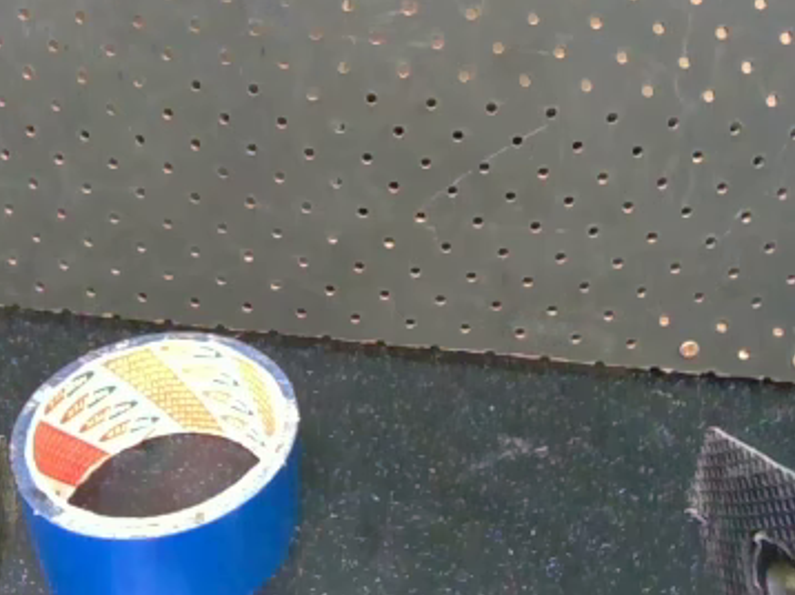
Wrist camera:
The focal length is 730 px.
- Give the end-effector-frame move to the tape roll, all three parts. Measure in cm.
- 8.4 cm left, 14.5 cm down and 13.7 cm forward
- Question for the scene: gripper goes 10 cm ahead in its facing direction — is the pegboard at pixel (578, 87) still beyond it? (yes/no)
- Yes
